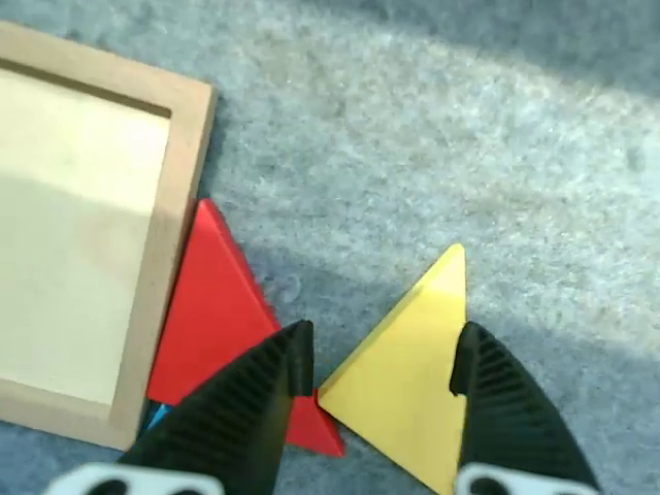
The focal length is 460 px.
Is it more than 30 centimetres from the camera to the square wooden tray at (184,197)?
nope
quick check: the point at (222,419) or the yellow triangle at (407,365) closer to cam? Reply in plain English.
Depth-wise, of the point at (222,419) and the yellow triangle at (407,365), the nearer is the point at (222,419).
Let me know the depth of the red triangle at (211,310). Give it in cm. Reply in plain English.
The picture puts the red triangle at (211,310) at a depth of 14.3 centimetres.
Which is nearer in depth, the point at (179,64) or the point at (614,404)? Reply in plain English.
Comparing the point at (179,64) and the point at (614,404), the smaller distance from the camera belongs to the point at (179,64).
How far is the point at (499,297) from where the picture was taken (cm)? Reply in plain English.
The z-distance from the camera to the point at (499,297) is 15.3 centimetres.
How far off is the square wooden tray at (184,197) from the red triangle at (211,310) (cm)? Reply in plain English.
Straight-line distance, the red triangle at (211,310) to the square wooden tray at (184,197): 3.6 centimetres.
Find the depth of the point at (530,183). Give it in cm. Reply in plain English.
Measured from the camera, the point at (530,183) is 14.4 centimetres away.
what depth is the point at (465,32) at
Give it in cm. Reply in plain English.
Judging by eye, the point at (465,32) is 13.4 centimetres from the camera.
